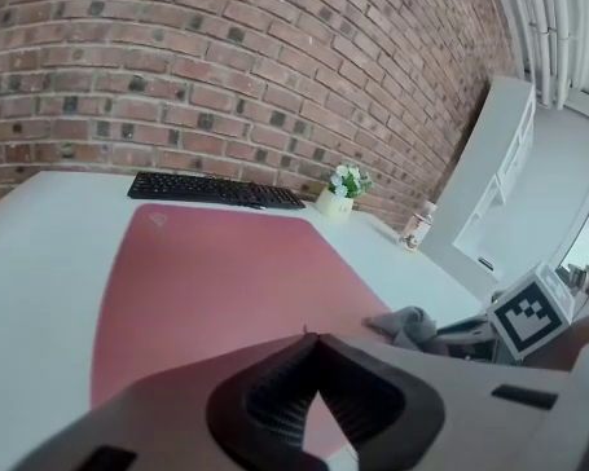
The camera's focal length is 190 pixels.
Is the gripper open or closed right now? Looks closed.
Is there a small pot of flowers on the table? Yes, there's a small pale pot of flowers near the wall.
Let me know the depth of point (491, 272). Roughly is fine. 31 in.
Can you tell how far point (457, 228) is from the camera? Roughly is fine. 38 in.
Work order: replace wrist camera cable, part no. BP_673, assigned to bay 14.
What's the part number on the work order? The part number is BP_673.
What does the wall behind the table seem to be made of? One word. Brick
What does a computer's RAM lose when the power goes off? Its stored data.
